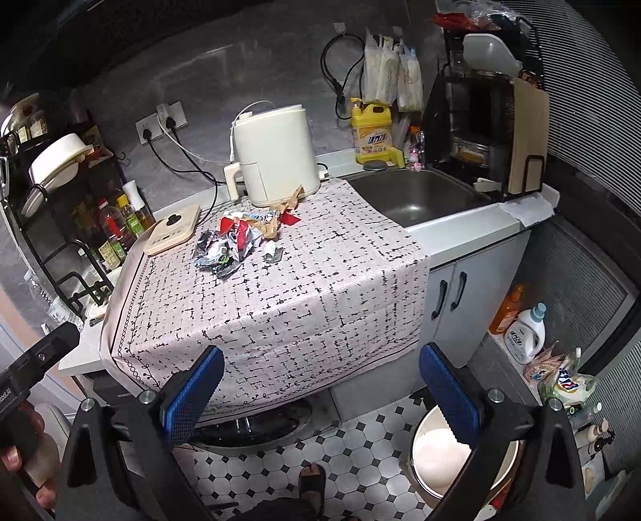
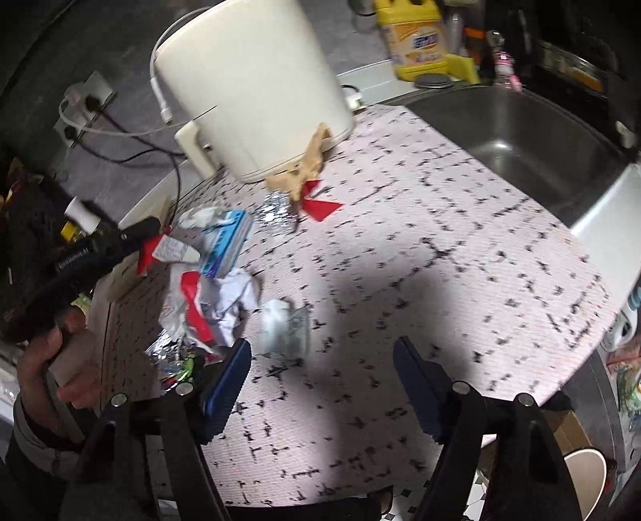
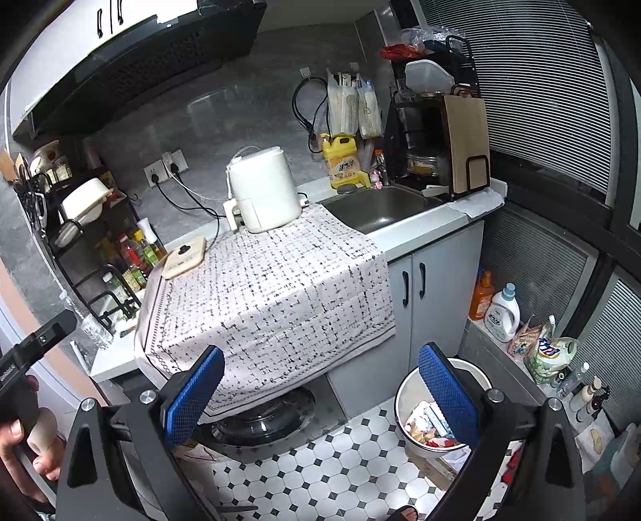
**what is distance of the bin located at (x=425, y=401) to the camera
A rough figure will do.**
About 616 millimetres

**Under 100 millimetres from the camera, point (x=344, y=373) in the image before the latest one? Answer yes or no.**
No

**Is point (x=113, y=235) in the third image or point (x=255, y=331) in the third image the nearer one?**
Point (x=255, y=331) in the third image

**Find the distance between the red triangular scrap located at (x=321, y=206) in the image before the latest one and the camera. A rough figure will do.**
About 234 millimetres

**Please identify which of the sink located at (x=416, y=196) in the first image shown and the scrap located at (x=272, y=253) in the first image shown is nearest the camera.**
The scrap

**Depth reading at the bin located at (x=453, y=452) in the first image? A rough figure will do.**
About 454 millimetres

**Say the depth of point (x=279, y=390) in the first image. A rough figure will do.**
About 496 millimetres

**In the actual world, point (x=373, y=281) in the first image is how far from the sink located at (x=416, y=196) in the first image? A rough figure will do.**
About 522 millimetres

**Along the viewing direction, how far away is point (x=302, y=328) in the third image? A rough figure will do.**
About 580 millimetres

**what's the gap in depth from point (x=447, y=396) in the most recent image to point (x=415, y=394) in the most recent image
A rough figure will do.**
About 489 millimetres

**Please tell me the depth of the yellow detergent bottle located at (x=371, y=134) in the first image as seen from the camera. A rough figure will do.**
About 721 millimetres

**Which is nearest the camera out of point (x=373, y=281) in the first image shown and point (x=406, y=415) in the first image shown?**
Point (x=373, y=281) in the first image shown

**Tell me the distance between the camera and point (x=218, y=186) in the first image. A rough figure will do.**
About 758 millimetres

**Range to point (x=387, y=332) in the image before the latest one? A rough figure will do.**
About 163 millimetres

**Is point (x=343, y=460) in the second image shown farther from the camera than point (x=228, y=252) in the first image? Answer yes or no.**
No

